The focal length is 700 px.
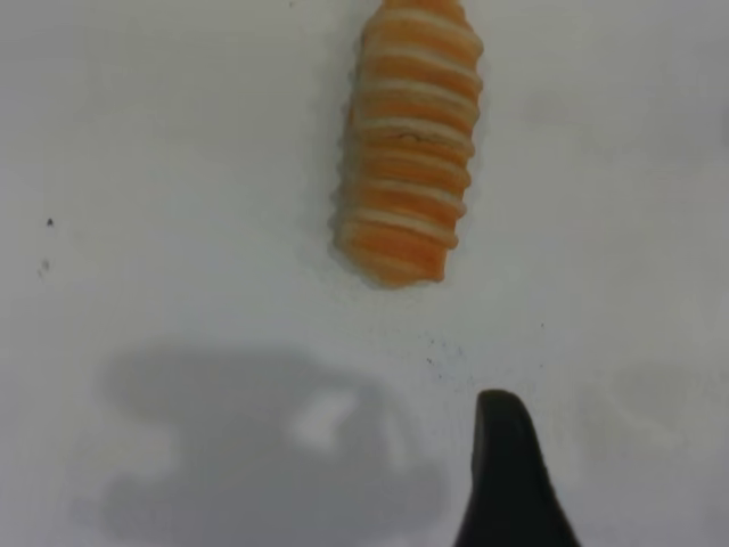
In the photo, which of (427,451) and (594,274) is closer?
(427,451)

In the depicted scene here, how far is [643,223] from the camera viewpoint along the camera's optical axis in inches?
15.12

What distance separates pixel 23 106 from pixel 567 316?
0.946ft

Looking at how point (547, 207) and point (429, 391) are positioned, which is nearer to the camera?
point (429, 391)

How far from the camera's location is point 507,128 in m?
0.379

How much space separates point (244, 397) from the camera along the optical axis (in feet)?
1.085

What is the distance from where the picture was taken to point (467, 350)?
1.163 feet

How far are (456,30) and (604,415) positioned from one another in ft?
0.684

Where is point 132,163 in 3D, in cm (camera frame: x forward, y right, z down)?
(33.9, -11.6, -5.7)

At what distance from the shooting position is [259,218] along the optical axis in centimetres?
34.6

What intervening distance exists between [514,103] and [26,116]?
246mm

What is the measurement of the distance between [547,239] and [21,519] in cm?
28.4

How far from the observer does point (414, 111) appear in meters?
0.326

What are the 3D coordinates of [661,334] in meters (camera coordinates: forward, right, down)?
(0.375, 0.154, 0.028)

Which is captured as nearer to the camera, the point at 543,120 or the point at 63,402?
the point at 63,402

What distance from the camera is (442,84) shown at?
13.09 inches

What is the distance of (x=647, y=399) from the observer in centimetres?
36.8

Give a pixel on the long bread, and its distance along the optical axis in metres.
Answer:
(410, 143), 0.323 metres
